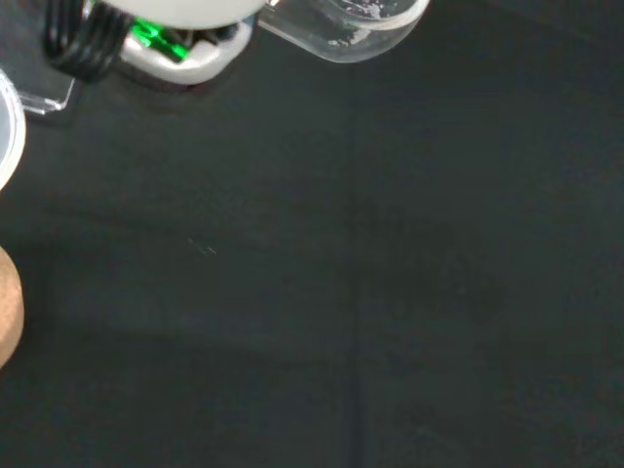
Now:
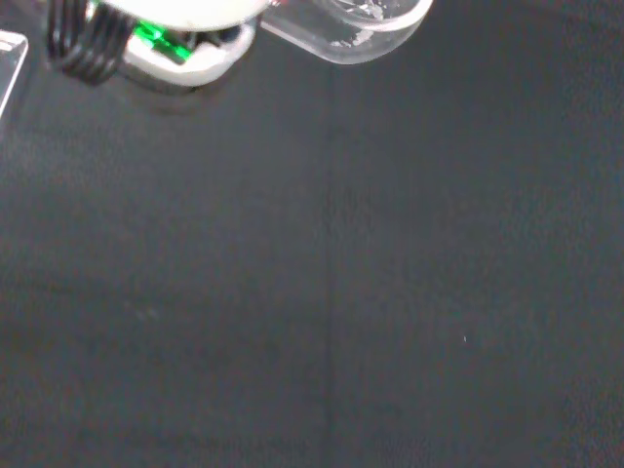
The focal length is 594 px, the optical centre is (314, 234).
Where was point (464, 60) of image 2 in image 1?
[465, 54]
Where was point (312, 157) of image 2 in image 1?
[339, 127]
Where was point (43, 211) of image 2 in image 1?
[117, 156]
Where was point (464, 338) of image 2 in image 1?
[465, 286]
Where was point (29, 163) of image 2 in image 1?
[102, 114]
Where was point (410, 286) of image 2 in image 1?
[422, 240]
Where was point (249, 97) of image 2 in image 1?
[284, 71]
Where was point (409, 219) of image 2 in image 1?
[420, 186]
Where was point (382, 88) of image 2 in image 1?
[396, 72]
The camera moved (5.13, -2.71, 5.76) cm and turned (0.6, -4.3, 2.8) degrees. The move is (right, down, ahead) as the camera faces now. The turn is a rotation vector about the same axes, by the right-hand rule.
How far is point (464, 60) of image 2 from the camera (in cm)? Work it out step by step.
Same point in image 1: (465, 54)
Lens distortion: small
Corrected for the turn = (465, 54) rotated by (-0.6, 4.3, -2.8) degrees = (504, 49)
Parallax in x = 504 - 464 = 40 px
Pixels from centre = 504 - 314 = 190 px
Depth = (focal length * move right - pixels from centre * move ahead) / parallax = (594 * 5.13 - 190 * 5.76) / 40 = (3047.22 - 1094.4) / 40 = 1952.82 / 40 = 48.8 cm
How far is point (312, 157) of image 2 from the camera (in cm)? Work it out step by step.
Same point in image 1: (339, 127)
Lens distortion: small
Corrected for the turn = (339, 127) rotated by (-0.6, 4.3, -2.8) degrees = (379, 131)
Parallax in x = 379 - 312 = 67 px
Pixels from centre = 379 - 314 = 65 px
Depth = (focal length * move right - pixels from centre * move ahead) / parallax = (594 * 5.13 - 65 * 5.76) / 67 = (3047.22 - 374.4) / 67 = 2672.82 / 67 = 39.9 cm
